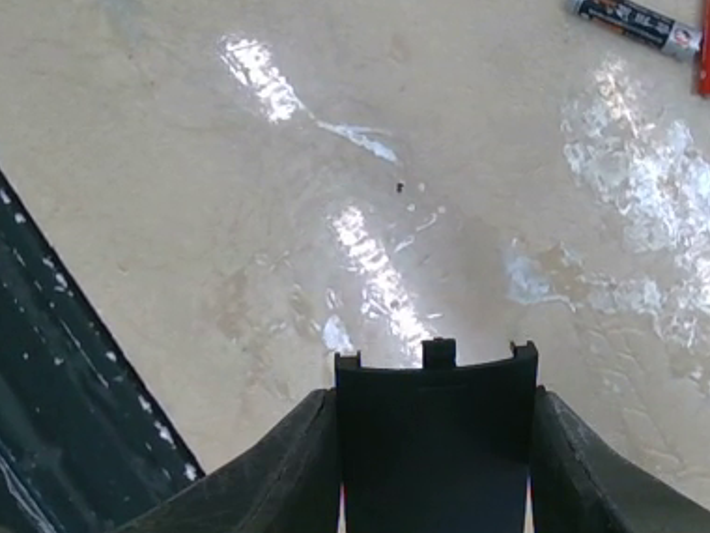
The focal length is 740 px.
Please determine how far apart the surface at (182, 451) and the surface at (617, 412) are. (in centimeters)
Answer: Just about 16.1 centimeters.
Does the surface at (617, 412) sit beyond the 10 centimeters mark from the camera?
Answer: yes
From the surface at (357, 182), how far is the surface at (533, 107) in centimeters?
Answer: I get 6.3 centimeters.
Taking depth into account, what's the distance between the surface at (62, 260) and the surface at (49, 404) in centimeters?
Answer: Straight line: 5.4 centimeters.
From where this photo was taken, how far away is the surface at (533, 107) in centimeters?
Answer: Maybe 23.6 centimeters.
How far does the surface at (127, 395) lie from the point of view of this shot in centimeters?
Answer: Roughly 28.0 centimeters.
